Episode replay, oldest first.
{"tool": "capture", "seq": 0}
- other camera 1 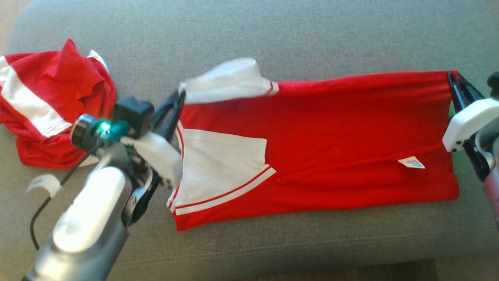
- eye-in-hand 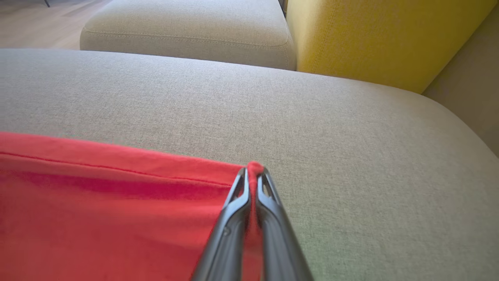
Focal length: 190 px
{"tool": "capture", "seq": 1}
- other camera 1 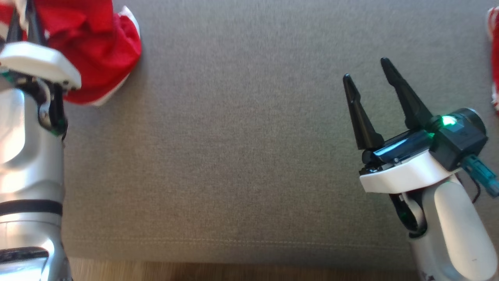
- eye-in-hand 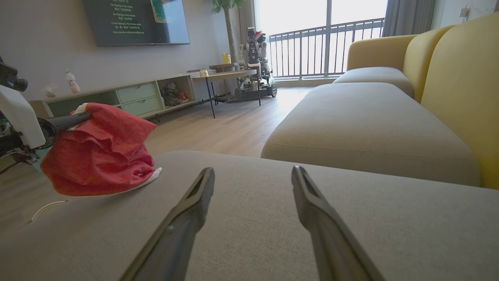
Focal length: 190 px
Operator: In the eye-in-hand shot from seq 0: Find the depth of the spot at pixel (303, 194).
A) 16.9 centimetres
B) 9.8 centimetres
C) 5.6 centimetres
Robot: A
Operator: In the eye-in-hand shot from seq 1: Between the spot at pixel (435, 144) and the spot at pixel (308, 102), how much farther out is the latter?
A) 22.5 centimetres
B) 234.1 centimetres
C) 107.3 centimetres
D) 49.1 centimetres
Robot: D
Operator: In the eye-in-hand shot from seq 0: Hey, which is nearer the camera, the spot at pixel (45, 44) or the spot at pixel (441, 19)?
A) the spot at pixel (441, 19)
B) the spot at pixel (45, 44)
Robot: A
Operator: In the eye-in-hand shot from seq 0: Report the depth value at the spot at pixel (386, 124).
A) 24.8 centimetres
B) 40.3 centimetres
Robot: A
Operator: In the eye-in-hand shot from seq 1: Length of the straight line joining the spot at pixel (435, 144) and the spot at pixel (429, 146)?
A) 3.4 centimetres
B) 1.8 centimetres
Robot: B
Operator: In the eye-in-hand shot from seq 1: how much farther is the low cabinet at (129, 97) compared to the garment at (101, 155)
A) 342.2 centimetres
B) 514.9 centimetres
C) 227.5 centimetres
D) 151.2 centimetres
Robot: D
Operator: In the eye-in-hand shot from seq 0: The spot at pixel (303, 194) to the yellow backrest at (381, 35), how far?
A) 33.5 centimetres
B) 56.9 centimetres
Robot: A
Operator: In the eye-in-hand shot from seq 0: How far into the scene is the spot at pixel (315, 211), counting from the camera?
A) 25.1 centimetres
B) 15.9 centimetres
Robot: B
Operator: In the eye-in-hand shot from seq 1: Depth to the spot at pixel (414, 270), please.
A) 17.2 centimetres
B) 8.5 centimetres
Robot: A
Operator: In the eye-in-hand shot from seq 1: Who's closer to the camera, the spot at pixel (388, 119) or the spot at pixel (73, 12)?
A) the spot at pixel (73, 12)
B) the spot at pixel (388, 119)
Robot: B
